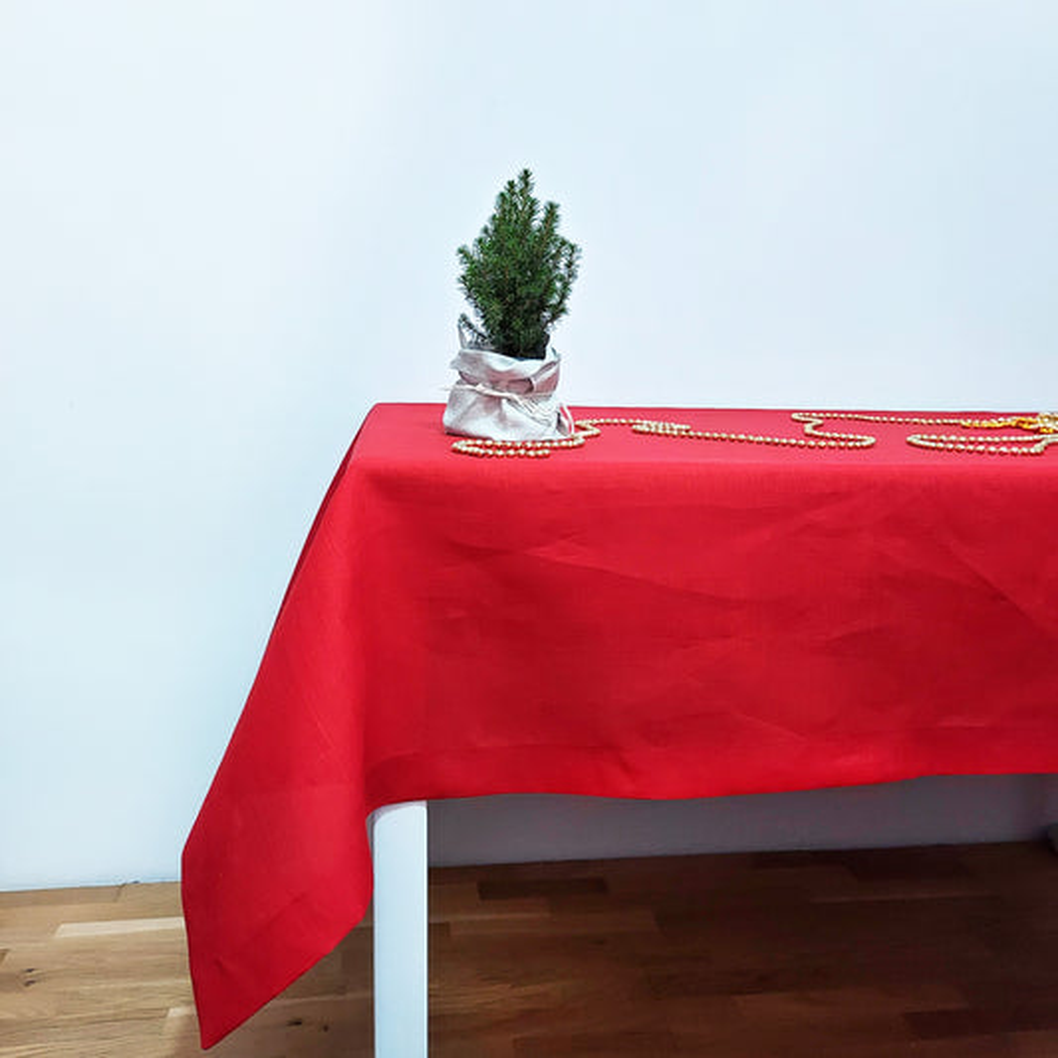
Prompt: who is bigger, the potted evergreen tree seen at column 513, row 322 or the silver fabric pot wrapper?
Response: potted evergreen tree

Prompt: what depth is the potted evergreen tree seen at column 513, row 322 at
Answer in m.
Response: 1.66

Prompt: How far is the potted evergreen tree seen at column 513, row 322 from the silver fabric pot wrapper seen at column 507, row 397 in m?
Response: 0.08

